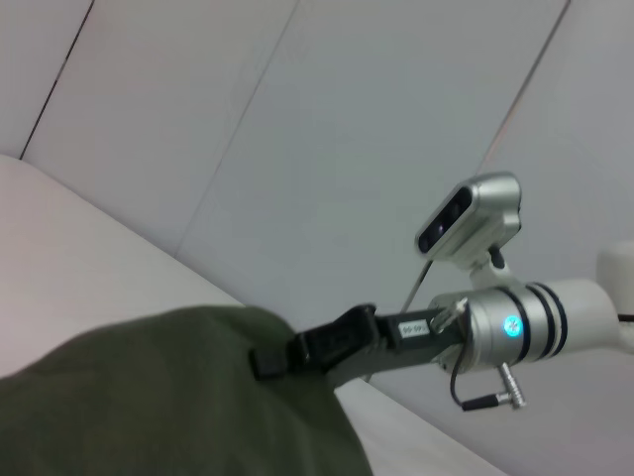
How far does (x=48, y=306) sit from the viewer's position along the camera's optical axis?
0.558 meters

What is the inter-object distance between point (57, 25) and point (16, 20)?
83 mm

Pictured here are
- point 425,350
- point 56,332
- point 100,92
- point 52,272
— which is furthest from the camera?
point 100,92

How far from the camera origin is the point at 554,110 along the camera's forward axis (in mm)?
800

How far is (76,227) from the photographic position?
0.886 metres

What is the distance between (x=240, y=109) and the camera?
3.281ft

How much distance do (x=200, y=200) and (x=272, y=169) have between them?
0.142 meters

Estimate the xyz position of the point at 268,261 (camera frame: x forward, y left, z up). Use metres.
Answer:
(0.949, 0.065, -0.030)

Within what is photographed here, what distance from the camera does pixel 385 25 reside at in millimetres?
909

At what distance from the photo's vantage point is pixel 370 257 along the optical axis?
2.885ft

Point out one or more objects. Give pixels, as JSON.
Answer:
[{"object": "shirt", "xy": [179, 397]}]

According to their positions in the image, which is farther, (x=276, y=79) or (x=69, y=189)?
(x=69, y=189)

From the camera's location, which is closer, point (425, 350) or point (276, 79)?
point (425, 350)

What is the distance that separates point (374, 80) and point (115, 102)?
48.7 cm

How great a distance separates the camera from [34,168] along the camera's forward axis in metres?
1.135

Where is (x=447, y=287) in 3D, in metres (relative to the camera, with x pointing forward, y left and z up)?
(0.830, -0.188, -0.062)

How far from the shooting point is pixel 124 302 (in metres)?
0.675

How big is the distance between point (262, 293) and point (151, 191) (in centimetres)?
28.2
